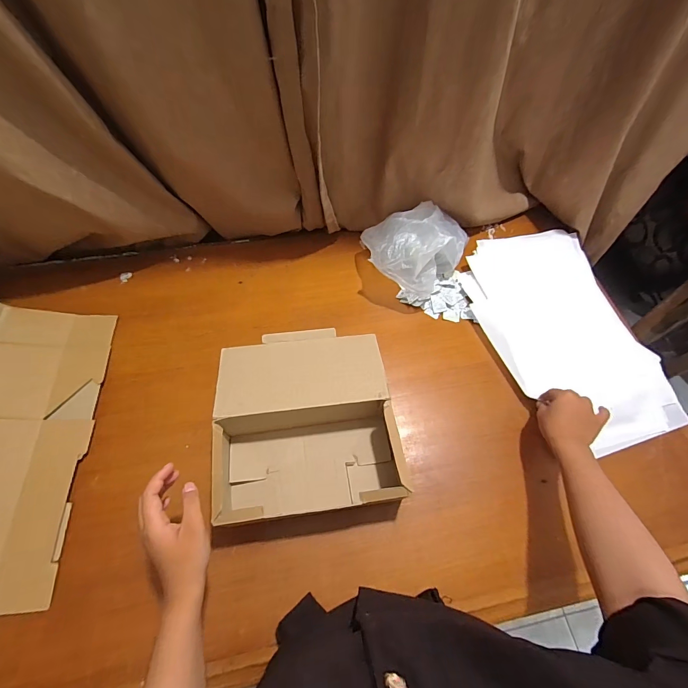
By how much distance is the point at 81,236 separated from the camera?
0.681 m

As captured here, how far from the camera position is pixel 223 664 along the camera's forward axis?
460 mm

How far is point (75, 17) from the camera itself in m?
0.394

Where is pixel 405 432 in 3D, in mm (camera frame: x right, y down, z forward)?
(107, 153, 613)

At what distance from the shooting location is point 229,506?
54.1 centimetres

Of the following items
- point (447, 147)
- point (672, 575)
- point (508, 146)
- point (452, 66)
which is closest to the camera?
point (672, 575)

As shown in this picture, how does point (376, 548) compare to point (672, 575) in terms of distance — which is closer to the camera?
point (672, 575)

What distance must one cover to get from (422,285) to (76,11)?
1.939 feet

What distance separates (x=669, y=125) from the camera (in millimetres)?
585

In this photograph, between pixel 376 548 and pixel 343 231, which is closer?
pixel 376 548

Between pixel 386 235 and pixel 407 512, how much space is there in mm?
494

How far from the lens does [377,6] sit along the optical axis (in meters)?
0.454

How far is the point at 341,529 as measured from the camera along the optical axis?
53.6 centimetres

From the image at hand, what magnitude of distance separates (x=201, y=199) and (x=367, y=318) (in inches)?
15.57

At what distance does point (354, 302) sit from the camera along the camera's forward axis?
0.742 m

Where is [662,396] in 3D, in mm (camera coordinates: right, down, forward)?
(574, 95, 635)

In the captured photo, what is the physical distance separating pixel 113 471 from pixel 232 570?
250 millimetres

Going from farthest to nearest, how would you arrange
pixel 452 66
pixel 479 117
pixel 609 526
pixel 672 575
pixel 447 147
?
pixel 447 147 > pixel 479 117 > pixel 452 66 > pixel 609 526 > pixel 672 575

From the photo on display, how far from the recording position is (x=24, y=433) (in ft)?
1.853

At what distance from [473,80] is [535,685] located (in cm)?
64.1

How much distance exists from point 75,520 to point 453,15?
86.4 centimetres

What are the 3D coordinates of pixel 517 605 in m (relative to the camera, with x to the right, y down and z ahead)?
(0.242, 0.365, 0.492)

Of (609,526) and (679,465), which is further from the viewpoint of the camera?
(679,465)
